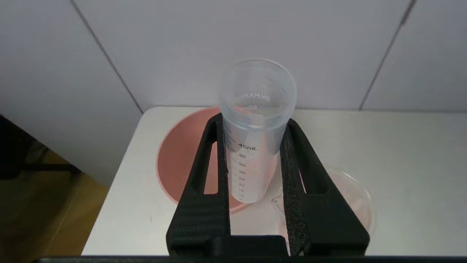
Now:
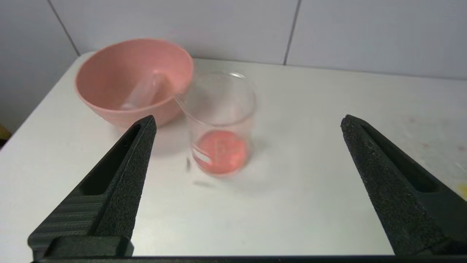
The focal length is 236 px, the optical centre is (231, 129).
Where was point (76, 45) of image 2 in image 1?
[138, 102]
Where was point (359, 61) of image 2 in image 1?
[457, 98]
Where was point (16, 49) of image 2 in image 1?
[84, 109]
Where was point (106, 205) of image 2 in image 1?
on the gripper
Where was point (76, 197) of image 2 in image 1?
on the gripper
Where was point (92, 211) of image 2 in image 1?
on the gripper
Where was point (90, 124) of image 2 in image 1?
[166, 196]
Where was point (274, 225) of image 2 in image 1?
out of view
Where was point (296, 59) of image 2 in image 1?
[376, 101]
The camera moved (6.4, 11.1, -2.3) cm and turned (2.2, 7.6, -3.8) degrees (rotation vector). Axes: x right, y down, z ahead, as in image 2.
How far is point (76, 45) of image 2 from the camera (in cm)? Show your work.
In image 1: (138, 102)
Lens distortion: small
With the camera's turn undone = (138, 102) rotated by (-2.2, -7.6, 3.8) degrees = (102, 102)
Shift in y = 102 - 45 = 57 px
Pixels from centre = 102 - 129 = -27 px
Depth = (focal length · move down - pixels from centre · move ahead) / shift = (236 · 11.1 - (-27) · (-2.3)) / 57 = (2619.6 - 62.1) / 57 = 2557.5 / 57 = 44.9 cm
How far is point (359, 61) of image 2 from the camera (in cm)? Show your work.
In image 1: (457, 98)
Lens distortion: small
With the camera's turn undone = (457, 98) rotated by (-2.2, -7.6, 3.8) degrees = (404, 122)
Shift in y = 122 - 61 = 61 px
Pixels from centre = 122 - 129 = -7 px
Depth = (focal length · move down - pixels from centre · move ahead) / shift = (236 · 11.1 - (-7) · (-2.3)) / 61 = (2619.6 - 16.1) / 61 = 2603.5 / 61 = 42.7 cm
